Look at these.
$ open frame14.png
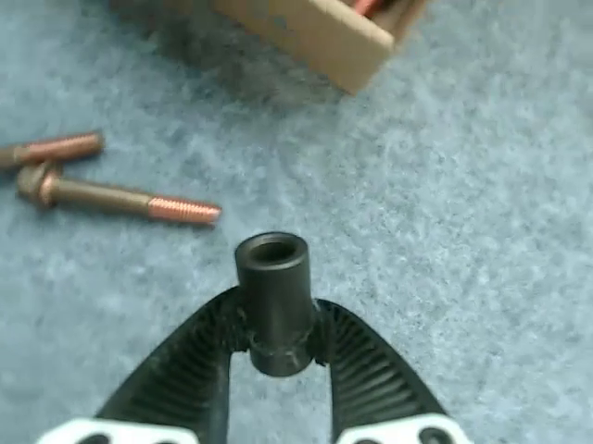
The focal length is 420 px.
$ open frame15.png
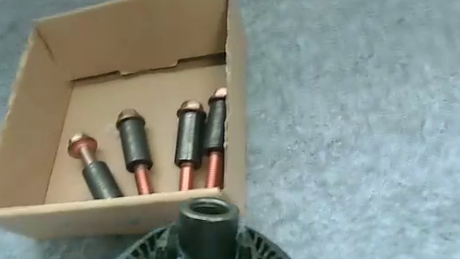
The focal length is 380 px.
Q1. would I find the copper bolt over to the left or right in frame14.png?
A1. left

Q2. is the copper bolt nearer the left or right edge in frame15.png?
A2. left

